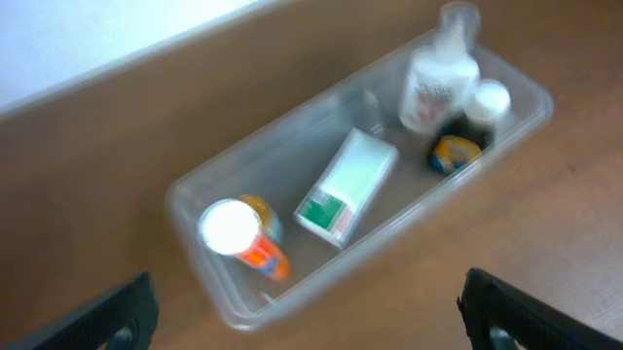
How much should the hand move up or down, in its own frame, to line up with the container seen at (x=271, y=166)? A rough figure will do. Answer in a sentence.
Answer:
The up/down move of the end effector in its own frame that lines it up with the container seen at (x=271, y=166) is 9 cm down.
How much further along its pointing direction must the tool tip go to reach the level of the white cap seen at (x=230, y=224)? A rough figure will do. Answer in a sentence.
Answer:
The fingertips would draw level with the white cap seen at (x=230, y=224) after a forward move of 10 cm.
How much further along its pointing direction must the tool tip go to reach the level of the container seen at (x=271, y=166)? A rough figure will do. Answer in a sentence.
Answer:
The fingertips would draw level with the container seen at (x=271, y=166) after a forward move of 28 cm.
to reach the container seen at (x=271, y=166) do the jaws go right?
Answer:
no
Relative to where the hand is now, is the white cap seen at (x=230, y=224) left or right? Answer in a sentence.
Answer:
The side of the gripper that the white cap seen at (x=230, y=224) is on is the left.
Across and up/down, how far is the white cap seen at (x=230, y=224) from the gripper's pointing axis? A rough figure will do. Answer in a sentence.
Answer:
To center the white cap seen at (x=230, y=224) on the tool axis, the gripper moves 5 cm to the left and 4 cm down.
